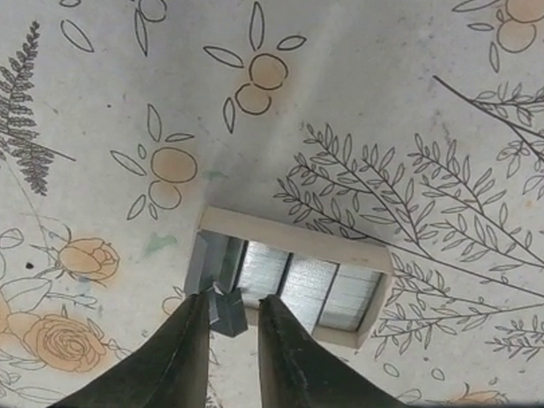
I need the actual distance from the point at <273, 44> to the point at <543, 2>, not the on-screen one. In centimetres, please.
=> 6.1 cm.
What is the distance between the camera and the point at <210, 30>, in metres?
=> 0.142 m.
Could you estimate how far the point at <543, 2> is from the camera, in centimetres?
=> 13.6 cm.
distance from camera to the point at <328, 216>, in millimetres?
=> 166 mm.
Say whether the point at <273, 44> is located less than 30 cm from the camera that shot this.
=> Yes.
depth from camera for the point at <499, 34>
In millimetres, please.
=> 140 mm.
